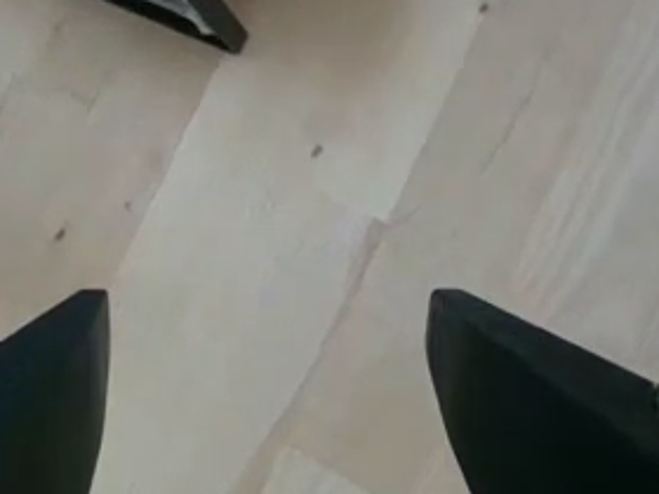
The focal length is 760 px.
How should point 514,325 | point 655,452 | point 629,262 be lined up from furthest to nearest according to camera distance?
point 629,262 > point 514,325 > point 655,452

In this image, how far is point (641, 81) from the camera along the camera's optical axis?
293 mm

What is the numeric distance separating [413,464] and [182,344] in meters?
0.10

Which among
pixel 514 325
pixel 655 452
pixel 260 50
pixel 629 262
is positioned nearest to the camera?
pixel 655 452

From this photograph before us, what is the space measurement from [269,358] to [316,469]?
4.4 cm

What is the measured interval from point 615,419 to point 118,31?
12.14 inches

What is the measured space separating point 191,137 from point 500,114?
124 millimetres

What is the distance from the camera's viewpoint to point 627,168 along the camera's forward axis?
290 mm

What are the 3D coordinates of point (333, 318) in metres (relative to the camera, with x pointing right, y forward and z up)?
(0.000, 0.301, -0.027)

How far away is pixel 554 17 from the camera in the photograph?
0.988 feet

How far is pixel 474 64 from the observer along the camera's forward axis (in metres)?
0.30

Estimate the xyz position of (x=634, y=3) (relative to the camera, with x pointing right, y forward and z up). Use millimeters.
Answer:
(111, 297, 91)

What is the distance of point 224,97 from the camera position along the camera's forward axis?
32.1 centimetres

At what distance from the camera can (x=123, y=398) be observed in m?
0.31

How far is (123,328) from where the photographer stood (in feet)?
1.03

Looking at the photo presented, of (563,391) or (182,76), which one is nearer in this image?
(563,391)

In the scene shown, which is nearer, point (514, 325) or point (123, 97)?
point (514, 325)

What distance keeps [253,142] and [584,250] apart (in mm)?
132

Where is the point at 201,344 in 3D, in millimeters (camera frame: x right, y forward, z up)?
(-53, 308, -39)

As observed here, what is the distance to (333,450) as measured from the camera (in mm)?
294

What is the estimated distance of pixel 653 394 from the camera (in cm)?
8.0

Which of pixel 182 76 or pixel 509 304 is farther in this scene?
pixel 182 76

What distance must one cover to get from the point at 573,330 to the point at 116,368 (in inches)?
6.95
